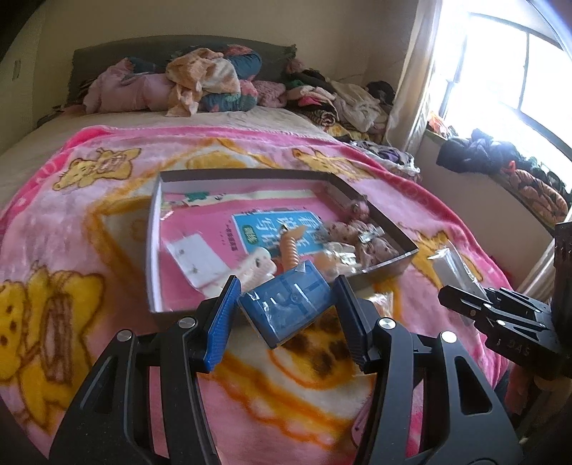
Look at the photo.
Next, the distance between the surface at (283, 75) and the surface at (226, 229). Report lengths in mm.
Roughly 1973 mm
In this picture, how far from the camera is the surface at (469, 239) (mm)?
Roughly 400 mm
Less than 1100 mm between the lens and the surface at (283, 75)?
No
What's the distance from my viewpoint to the surface at (226, 229) (mm)?
Roughly 259 mm
If I drew a straight line from the surface at (469, 239) to the surface at (407, 125), how long would it be (mm)?
Roughly 1529 mm
depth of the surface at (201, 145)
Report lengths in mm.
Roughly 479 mm
